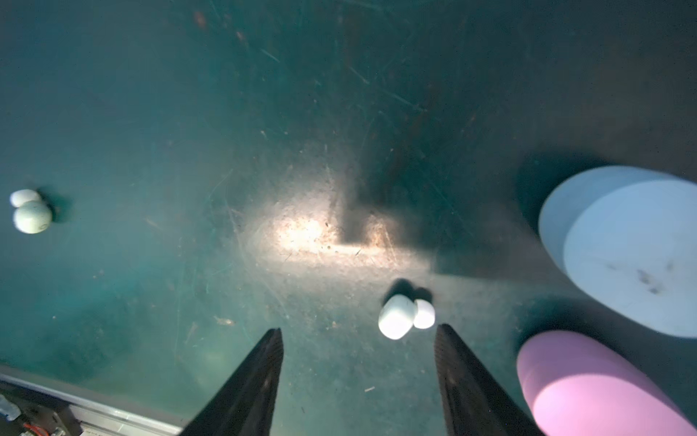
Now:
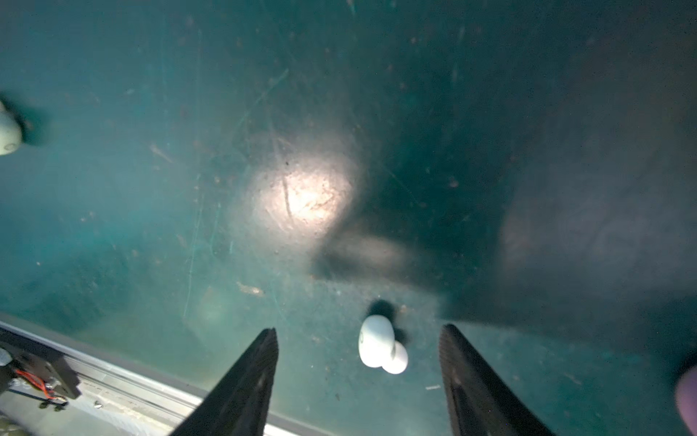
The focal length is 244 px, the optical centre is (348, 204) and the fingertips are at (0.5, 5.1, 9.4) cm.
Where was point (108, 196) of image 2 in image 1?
[115, 256]
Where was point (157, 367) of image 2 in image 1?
[154, 405]
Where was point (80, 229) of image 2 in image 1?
[91, 284]
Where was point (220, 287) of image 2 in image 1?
[201, 322]
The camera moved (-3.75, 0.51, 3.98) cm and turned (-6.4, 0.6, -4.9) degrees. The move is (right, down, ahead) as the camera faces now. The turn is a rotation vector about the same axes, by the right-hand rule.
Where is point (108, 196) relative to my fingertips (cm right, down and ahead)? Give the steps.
Same point in image 1: (115, 256)
Lens distortion: small, but non-square pixels can throw off triangulation
Depth ≈ 13.0 cm
Right of the camera = (x - centre x) × depth / focal length = (108 - 348) × 13.0 / 244 = -12.8 cm
Down from the camera = (y - centre y) × depth / focal length = (196 - 204) × 13.0 / 244 = -0.4 cm
From the fingertips = (right, down, depth) - fingertips = (-12.8, -0.4, 13.0) - (0.5, 5.1, 9.4) = (-13.3, -5.5, 3.6) cm
Between the fingers? no
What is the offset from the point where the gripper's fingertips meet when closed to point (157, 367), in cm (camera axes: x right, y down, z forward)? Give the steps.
Same point in image 1: (154, 405)
Lens distortion: small, but non-square pixels can throw off triangulation
Depth ≈ 20.3 cm
Right of the camera ≈ -16.0 cm
Down from the camera ≈ 12.7 cm
From the fingertips = (right, down, depth) - fingertips = (-16.0, 12.7, 20.3) - (0.5, 5.1, 9.4) = (-16.5, 7.6, 10.9) cm
Between the fingers? no
